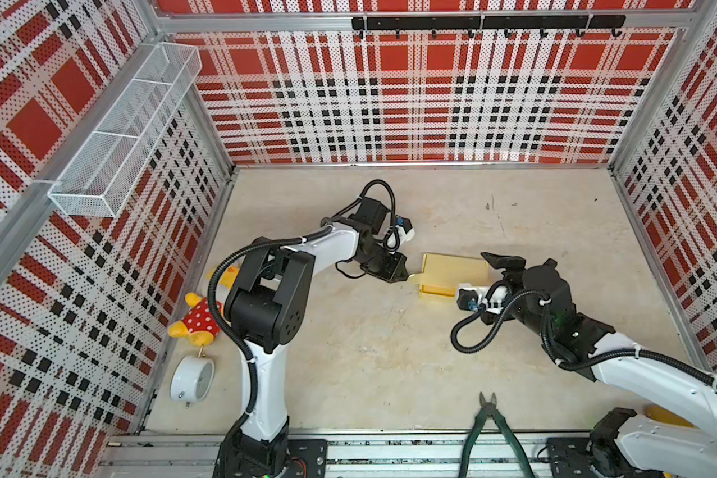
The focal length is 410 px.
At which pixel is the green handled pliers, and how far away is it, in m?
(488, 409), 0.803 m
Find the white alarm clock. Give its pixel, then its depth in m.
(192, 378), 0.778 m
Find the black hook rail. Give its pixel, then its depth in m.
(361, 26), 0.898 m
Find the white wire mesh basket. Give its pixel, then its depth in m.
(131, 128), 0.781 m
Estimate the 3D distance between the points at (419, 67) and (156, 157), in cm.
65.8
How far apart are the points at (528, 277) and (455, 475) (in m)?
0.39
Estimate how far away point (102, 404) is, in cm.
76.3
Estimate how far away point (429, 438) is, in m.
0.78
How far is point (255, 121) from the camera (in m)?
1.15
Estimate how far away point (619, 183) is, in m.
1.25
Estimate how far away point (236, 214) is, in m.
1.14
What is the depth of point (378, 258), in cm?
86.4
